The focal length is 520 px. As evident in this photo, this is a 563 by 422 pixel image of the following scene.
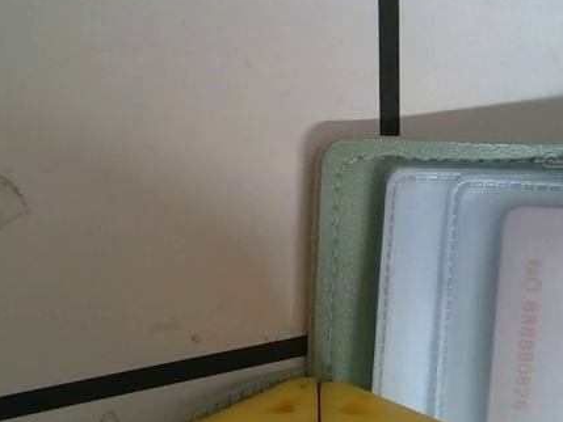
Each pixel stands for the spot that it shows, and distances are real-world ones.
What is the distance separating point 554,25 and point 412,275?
0.056 meters

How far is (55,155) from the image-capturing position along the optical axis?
75 millimetres

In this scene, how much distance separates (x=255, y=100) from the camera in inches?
3.23

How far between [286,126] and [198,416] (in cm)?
5.1

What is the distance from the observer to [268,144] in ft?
0.276

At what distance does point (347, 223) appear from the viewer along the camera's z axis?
0.290 feet

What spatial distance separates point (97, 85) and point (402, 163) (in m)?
0.049

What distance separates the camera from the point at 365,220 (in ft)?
0.288

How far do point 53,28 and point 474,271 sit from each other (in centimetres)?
7.4

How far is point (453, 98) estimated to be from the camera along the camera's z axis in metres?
0.093

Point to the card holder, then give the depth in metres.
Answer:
(344,268), 0.089 metres

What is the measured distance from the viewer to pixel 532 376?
0.286 ft

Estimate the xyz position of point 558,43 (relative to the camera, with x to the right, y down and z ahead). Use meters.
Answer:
(0.054, -0.032, 0.098)

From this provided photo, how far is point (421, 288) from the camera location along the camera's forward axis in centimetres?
8.7

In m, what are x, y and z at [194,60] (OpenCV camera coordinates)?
(-0.013, -0.022, 0.078)
